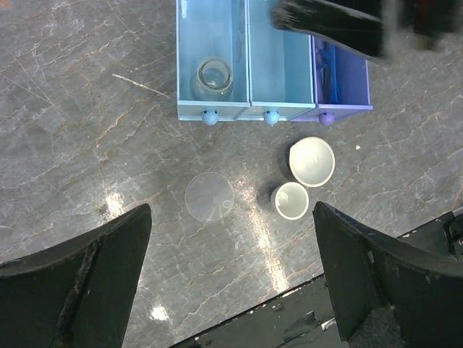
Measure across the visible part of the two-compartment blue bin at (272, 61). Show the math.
True size ≈ 23.0 cm
Opposite edges: (177, 61), (366, 61)
Apparent size = 366 - 177 = 189 px
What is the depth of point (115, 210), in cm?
33.2
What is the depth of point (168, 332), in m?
0.343
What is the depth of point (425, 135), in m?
0.445
